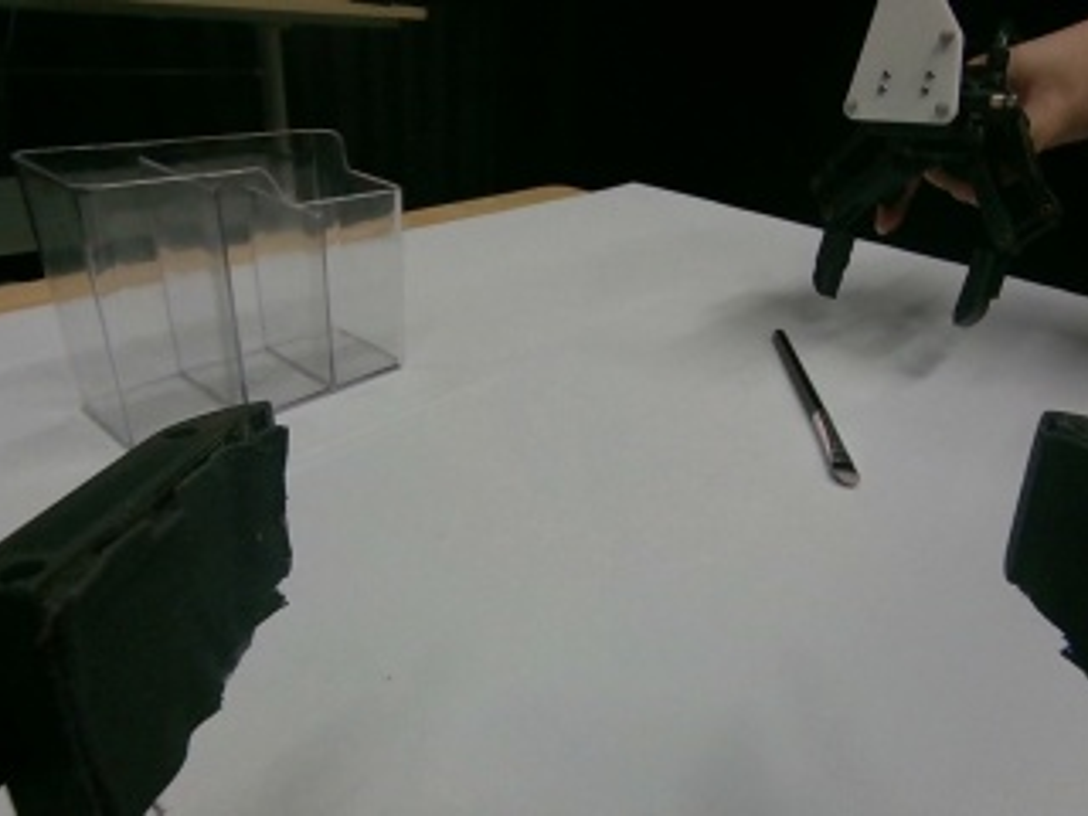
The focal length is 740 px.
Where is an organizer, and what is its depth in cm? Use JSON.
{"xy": [219, 239], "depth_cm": 26.2}
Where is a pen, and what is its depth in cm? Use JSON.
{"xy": [841, 464], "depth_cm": 30.9}
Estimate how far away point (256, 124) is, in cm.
196.7
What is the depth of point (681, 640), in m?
0.223
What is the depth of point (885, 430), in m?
0.350
